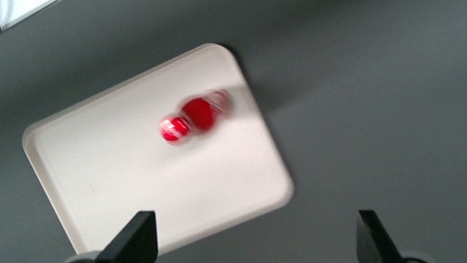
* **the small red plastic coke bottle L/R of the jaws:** left
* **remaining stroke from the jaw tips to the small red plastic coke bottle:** 0.249 meters
